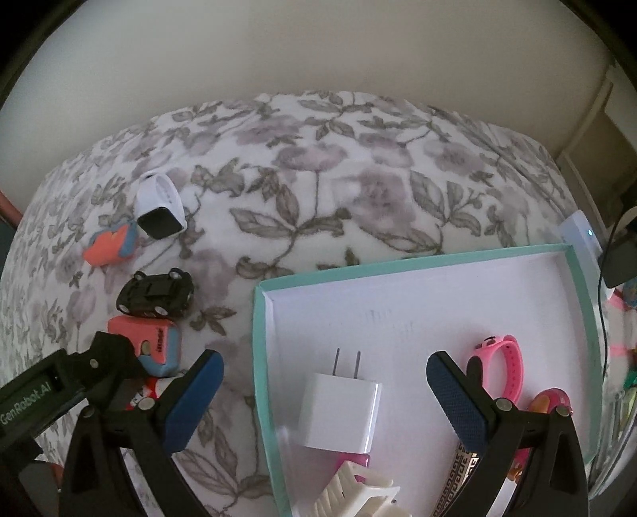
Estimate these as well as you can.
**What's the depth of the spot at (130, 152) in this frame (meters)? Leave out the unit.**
0.244

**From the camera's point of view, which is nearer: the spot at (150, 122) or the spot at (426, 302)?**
spot at (426, 302)

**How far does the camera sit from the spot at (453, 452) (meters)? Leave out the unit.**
0.118

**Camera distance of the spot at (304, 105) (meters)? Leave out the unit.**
0.247

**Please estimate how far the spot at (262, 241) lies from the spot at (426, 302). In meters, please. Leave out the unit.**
0.126

